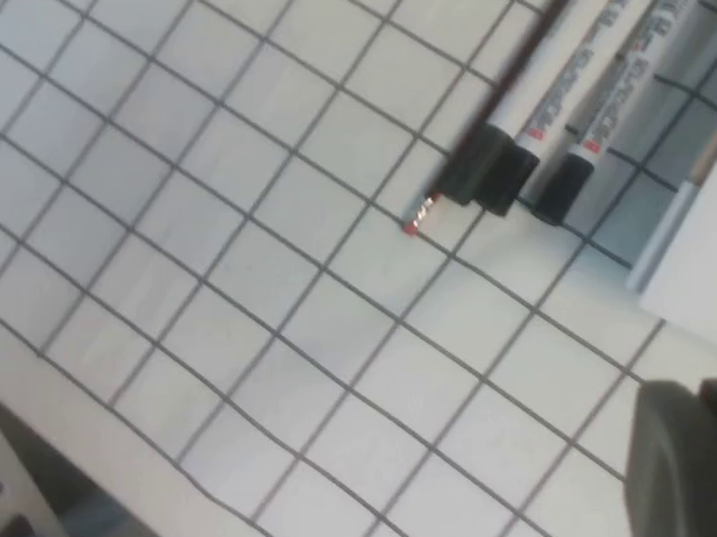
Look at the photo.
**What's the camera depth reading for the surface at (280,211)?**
40.1 centimeters

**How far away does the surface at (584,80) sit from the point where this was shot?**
35.9 centimeters

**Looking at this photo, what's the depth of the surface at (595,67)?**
35.9 centimeters

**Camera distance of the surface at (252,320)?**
39.6 centimeters

